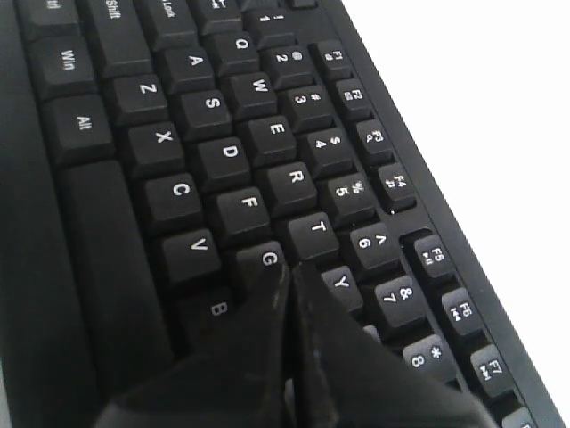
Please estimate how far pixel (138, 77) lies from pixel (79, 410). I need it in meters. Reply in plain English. The segment joining pixel (138, 77) and pixel (79, 410) has a length of 0.098 m.
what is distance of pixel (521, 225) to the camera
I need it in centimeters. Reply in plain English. In this image, the depth of pixel (521, 225) is roughly 20.2 cm.
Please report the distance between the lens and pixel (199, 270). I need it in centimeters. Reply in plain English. Looking through the camera, pixel (199, 270) is about 12.5 cm away.
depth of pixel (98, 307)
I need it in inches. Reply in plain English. The depth of pixel (98, 307) is 4.5 in.
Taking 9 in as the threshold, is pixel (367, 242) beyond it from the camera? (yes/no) No.
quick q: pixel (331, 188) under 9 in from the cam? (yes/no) Yes.
